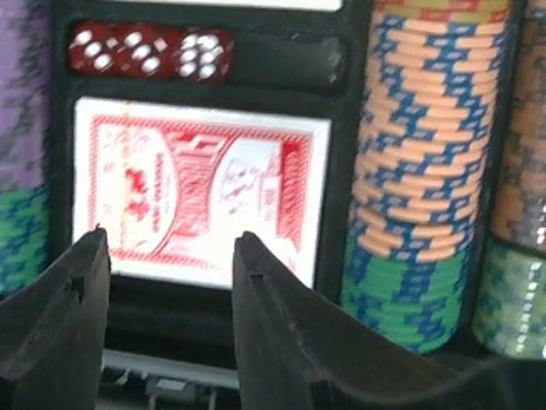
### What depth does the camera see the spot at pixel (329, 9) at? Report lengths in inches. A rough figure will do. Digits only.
8

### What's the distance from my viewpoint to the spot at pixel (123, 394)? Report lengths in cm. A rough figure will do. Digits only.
27

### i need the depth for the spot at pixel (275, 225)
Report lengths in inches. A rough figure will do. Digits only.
9

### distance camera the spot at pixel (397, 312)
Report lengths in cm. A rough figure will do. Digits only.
22

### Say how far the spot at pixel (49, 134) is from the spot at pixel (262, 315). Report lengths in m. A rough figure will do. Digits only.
0.16

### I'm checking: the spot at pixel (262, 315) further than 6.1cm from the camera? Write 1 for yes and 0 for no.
1

